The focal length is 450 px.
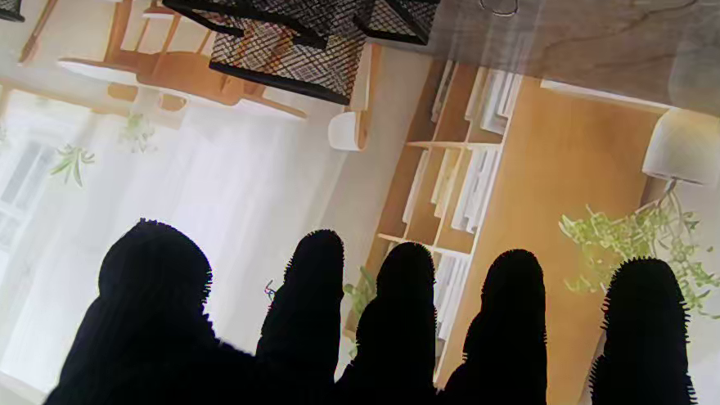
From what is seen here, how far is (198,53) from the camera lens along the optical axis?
0.61 meters

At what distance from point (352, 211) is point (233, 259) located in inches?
6.07

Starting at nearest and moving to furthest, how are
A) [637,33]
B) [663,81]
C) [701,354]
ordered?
[637,33]
[663,81]
[701,354]

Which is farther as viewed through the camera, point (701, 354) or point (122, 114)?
point (122, 114)

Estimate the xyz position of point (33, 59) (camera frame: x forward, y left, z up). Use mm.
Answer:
(707, 497, 219)

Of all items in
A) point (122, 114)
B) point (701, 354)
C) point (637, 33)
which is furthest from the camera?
point (122, 114)

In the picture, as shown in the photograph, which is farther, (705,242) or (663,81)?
(705,242)

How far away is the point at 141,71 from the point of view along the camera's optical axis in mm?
632

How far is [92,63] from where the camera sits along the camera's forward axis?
669 mm

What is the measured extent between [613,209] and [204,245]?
47.5 centimetres

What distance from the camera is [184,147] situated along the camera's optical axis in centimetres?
58.4

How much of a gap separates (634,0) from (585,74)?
0.590ft

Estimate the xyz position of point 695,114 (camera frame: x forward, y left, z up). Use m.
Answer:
(0.449, -0.357, 0.094)

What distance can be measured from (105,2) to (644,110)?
74.4cm

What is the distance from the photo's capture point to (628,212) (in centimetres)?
46.8

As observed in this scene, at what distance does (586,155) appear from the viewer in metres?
0.48

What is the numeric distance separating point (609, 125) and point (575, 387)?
288mm

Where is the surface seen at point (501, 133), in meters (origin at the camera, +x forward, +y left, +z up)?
(0.501, -0.162, 0.079)

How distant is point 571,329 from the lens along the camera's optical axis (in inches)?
18.52

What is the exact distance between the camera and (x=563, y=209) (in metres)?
0.48

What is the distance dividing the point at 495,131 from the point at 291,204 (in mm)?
254

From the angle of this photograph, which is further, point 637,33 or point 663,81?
point 663,81

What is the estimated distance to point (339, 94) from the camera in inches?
13.17
